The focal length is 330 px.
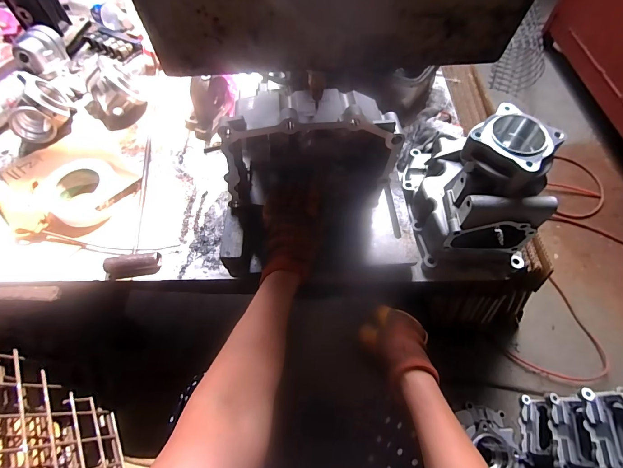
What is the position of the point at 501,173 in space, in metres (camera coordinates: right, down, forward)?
(0.244, -0.077, 0.425)

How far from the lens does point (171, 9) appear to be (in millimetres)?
221

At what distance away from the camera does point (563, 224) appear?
120.1 centimetres

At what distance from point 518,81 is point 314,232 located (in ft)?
5.38

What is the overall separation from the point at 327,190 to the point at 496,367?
77.6 centimetres

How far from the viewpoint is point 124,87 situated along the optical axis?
27.60 inches

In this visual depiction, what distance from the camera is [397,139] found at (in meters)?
0.43

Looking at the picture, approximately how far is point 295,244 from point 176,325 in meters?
0.78

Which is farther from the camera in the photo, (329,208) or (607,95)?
(607,95)

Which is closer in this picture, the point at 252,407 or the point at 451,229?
the point at 252,407

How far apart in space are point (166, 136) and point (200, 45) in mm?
513

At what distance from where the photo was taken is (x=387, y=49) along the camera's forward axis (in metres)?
0.26

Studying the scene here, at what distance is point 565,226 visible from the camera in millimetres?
1193

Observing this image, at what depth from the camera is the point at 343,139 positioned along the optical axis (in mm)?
507

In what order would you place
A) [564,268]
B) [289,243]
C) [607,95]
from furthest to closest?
[607,95] > [564,268] > [289,243]

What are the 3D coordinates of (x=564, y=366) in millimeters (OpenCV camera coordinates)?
(740, 388, 970)

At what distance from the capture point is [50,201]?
60.0 centimetres

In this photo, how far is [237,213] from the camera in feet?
1.66

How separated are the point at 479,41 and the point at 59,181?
67.4 cm

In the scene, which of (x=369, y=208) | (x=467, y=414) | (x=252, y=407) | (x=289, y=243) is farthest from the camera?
(x=467, y=414)

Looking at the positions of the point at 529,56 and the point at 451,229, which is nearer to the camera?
the point at 451,229

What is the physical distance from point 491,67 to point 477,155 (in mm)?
1527

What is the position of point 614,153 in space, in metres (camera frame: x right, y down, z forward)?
(1.232, -0.326, 1.344)
